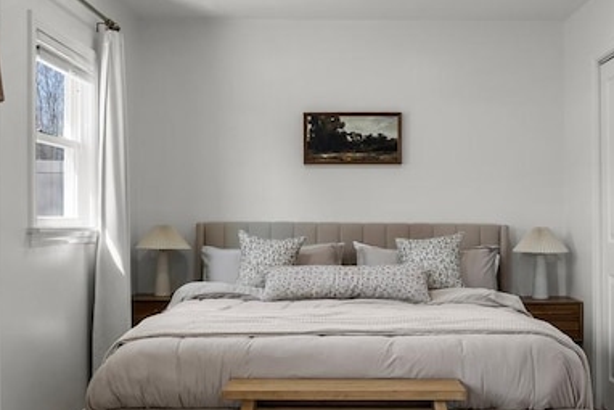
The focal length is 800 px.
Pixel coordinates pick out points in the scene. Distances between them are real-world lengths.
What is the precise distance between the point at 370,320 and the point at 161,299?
6.21 feet

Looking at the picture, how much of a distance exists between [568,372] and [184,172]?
10.4ft

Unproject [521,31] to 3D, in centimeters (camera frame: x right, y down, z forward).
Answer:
(153, -124, 580)

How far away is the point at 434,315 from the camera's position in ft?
13.3

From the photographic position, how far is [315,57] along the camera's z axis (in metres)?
5.80

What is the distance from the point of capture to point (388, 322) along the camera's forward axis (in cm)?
387

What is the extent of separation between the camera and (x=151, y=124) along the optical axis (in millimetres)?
5791

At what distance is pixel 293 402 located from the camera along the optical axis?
359cm

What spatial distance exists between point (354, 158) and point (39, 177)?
2.32 metres

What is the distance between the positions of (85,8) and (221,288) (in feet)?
6.12

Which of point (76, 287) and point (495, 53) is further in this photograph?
point (495, 53)

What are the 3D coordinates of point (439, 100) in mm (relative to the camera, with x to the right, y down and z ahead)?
(951, -751, 5810)

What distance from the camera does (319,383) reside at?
342cm

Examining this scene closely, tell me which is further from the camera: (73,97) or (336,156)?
(336,156)

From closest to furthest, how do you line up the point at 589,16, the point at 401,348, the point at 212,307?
the point at 401,348
the point at 212,307
the point at 589,16

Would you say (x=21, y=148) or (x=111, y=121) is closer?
(x=21, y=148)

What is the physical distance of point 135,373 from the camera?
3524 millimetres

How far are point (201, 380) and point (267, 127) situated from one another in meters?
2.65

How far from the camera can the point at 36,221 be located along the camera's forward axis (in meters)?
4.13

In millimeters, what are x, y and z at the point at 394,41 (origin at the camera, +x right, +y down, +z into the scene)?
(628, -1179, 5803)

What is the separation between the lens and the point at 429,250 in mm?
5301

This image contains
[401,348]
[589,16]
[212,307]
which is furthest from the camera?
[589,16]

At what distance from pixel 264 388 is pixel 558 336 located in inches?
54.3
